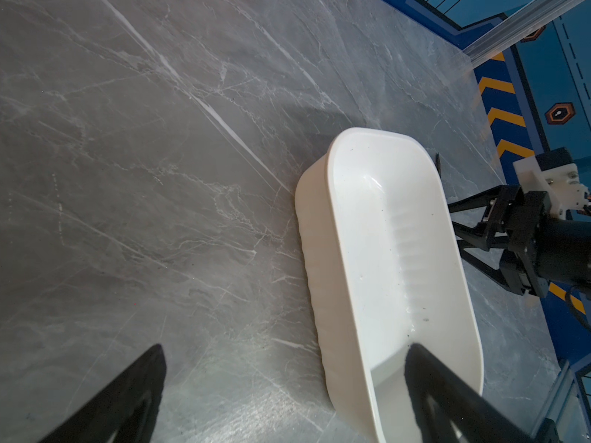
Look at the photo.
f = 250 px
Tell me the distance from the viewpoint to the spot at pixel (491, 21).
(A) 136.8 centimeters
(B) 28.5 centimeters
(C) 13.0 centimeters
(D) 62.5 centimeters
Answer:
(D)
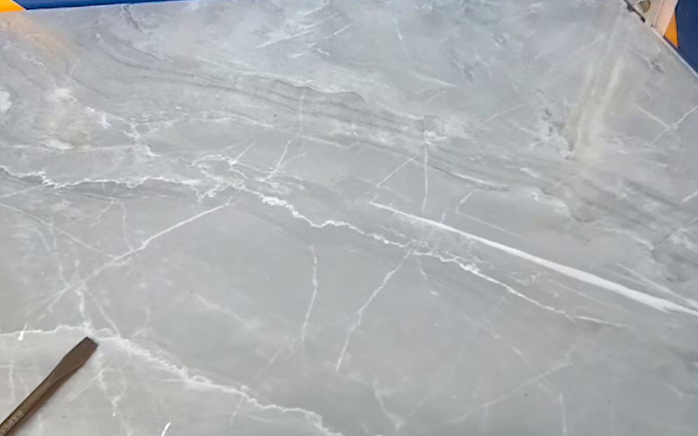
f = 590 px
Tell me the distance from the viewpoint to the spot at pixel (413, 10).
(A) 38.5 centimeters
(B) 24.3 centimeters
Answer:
(A)
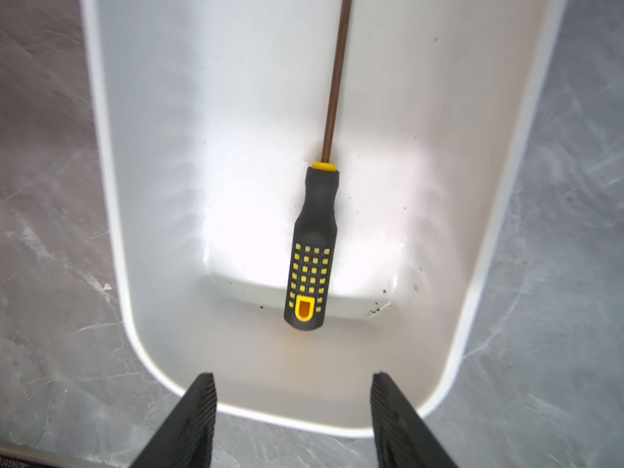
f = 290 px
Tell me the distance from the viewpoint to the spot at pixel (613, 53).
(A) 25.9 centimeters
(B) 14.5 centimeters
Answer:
(B)
